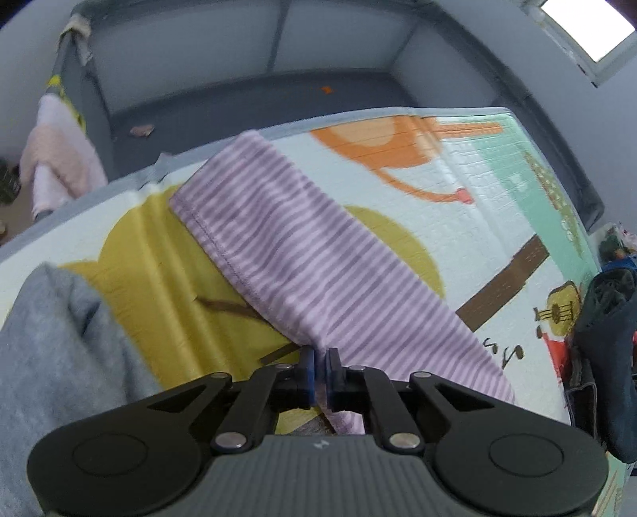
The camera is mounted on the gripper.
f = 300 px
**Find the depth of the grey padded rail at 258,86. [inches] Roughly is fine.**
Looks like 45 in.

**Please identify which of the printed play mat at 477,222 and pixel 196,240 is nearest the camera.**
Pixel 196,240 is closer to the camera.

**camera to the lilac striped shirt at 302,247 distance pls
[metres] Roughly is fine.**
Roughly 0.17 m from the viewpoint.

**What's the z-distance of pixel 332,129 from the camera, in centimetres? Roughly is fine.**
Roughly 25 cm from the viewpoint.

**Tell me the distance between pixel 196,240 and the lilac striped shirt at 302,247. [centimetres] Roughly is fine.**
That's roughly 7 cm.

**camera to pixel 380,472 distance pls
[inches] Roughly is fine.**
The depth is 2 in.

